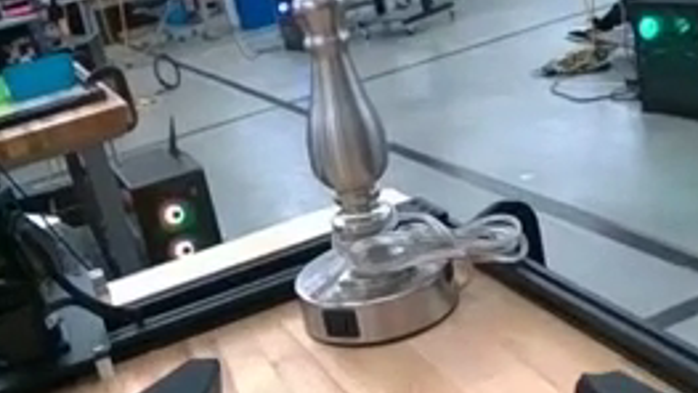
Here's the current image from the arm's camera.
Question: am i right that the spot at column 370, row 290 is further from camera than the spot at column 436, row 9
Answer yes or no.
Answer: no

Question: please estimate depth for the spot at column 423, row 144
Use m.
Answer: 4.0

Question: distance from camera to the spot at column 266, row 179 (m)?
Answer: 3.7

